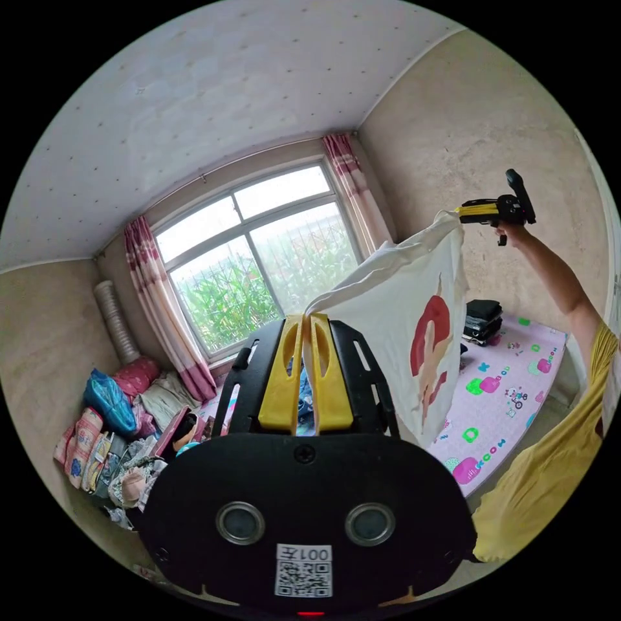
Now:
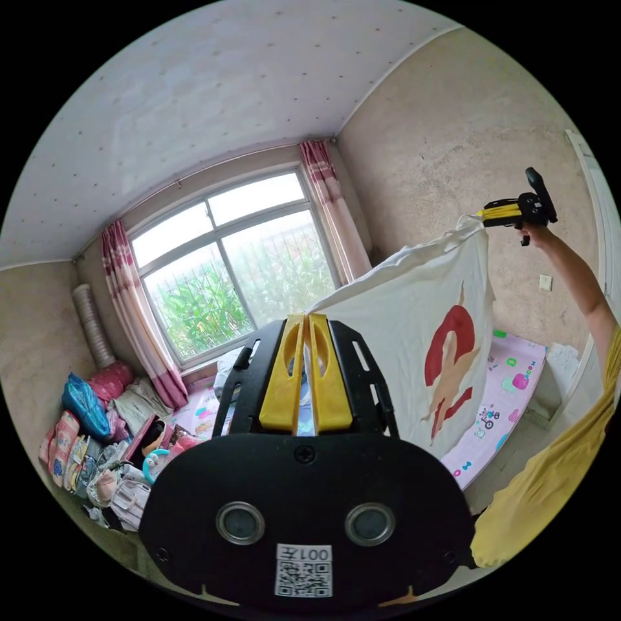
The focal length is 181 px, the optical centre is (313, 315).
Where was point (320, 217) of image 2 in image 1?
[346, 209]
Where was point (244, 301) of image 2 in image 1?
[273, 293]
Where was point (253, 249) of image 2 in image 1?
[280, 242]
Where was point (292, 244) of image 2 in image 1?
[318, 236]
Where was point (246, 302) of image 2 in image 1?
[274, 294]
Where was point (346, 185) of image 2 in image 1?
[370, 177]
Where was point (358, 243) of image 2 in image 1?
[386, 235]
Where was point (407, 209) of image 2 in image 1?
[433, 201]
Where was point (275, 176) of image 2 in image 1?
[300, 169]
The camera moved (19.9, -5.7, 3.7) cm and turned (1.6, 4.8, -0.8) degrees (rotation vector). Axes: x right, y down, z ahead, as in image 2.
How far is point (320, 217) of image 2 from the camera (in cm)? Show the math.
Same point in image 1: (346, 209)
Lens distortion: too large to triangulate
Estimated depth ≈ 238.1 cm
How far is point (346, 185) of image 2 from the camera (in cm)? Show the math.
Same point in image 1: (370, 177)
Lens distortion: too large to triangulate
Estimated depth ≈ 223.6 cm
